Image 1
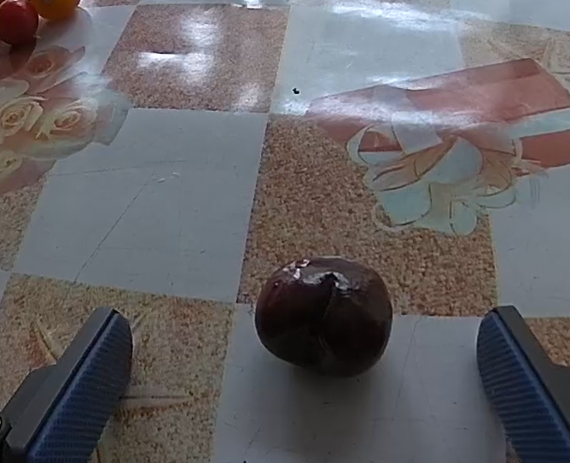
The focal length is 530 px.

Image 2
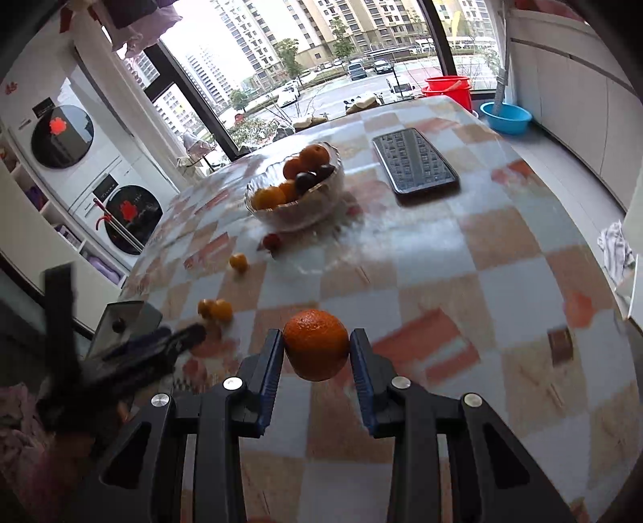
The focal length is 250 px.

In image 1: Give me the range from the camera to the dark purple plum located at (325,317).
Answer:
0.102m.
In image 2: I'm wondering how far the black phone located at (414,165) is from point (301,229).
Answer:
They're about 0.153m apart.
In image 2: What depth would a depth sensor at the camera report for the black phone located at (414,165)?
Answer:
Roughly 0.251m.
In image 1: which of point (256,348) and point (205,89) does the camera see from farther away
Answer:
It's point (205,89).
